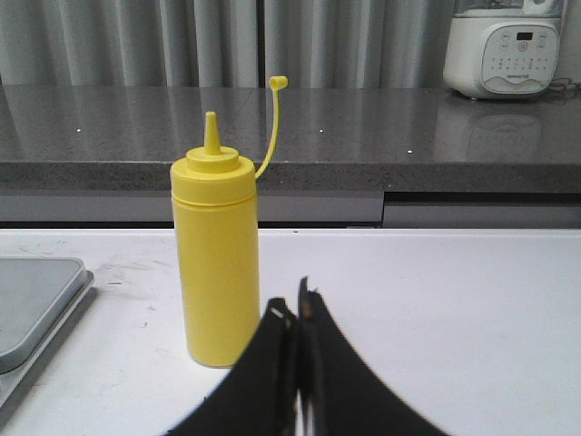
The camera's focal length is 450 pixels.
Are you pointing at the bottle closely enough that the miss is under 0.03 meters?
A. No
B. Yes
-> A
tcp to the bottle along the approach axis, how far
A. 0.364 meters
B. 0.194 meters
-> B
